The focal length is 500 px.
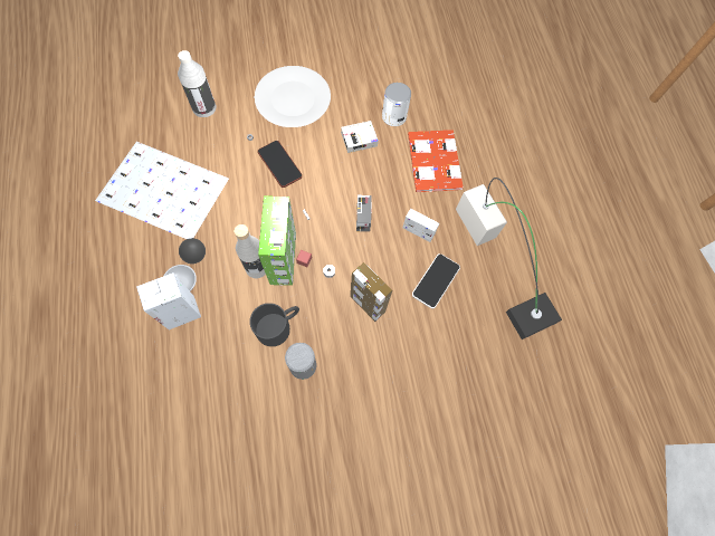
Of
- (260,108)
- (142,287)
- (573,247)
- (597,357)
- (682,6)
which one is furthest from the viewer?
(682,6)

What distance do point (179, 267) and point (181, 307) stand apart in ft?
0.552

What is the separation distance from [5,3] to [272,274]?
1.312 m

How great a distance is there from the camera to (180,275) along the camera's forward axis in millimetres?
1298

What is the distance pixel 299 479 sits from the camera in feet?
3.743

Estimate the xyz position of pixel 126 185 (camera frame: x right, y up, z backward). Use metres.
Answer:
(-0.638, 0.227, -1.388)

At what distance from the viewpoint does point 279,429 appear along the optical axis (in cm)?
117.8

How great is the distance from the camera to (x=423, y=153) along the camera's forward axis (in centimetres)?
144.8

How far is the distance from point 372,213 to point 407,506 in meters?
0.736

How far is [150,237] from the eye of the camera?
133.7 centimetres

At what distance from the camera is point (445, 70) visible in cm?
157.2

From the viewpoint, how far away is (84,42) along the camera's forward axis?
1559mm

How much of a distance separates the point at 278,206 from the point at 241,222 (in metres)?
0.248

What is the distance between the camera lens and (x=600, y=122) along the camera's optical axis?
1524 mm

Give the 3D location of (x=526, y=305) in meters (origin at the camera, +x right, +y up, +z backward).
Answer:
(0.429, -0.095, -1.272)

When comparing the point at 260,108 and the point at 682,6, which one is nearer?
the point at 260,108

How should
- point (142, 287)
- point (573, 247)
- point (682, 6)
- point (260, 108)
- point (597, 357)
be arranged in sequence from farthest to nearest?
point (682, 6) → point (260, 108) → point (573, 247) → point (597, 357) → point (142, 287)

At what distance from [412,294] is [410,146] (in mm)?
448

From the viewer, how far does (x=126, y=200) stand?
4.504 ft

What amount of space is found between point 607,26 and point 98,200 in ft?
5.504

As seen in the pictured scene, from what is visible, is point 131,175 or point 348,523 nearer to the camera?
point 348,523

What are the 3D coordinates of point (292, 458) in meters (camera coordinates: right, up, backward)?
(-0.151, -0.439, -1.156)
